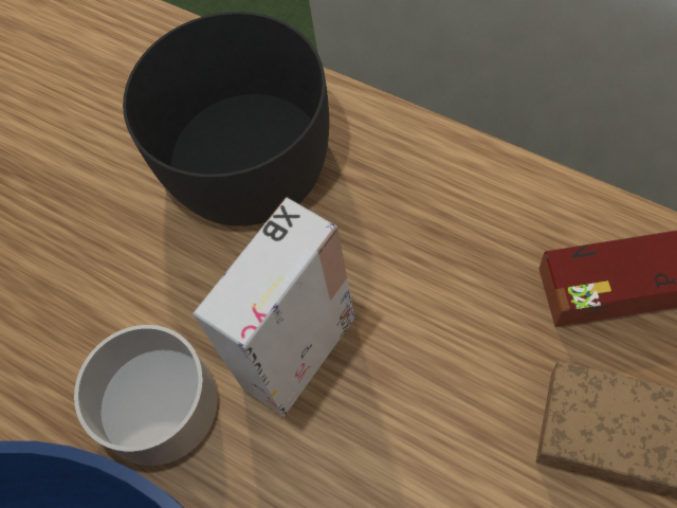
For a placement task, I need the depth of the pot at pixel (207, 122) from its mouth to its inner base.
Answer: 2.4 in
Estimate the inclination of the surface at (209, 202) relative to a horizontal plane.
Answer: 86 deg
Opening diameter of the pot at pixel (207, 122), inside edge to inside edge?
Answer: 3.9 in
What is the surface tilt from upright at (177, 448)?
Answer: 0 deg
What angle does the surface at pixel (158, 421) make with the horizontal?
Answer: 0 deg
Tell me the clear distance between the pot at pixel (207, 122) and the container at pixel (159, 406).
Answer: 2.7 in
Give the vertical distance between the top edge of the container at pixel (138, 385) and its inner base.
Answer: 1.2 in
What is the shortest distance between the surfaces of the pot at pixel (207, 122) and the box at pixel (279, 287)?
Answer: 1.7 in
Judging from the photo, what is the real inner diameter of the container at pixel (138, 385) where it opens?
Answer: 2.2 in
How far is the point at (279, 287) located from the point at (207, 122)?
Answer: 7.5 in
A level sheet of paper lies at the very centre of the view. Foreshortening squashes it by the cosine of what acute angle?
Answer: 27 deg
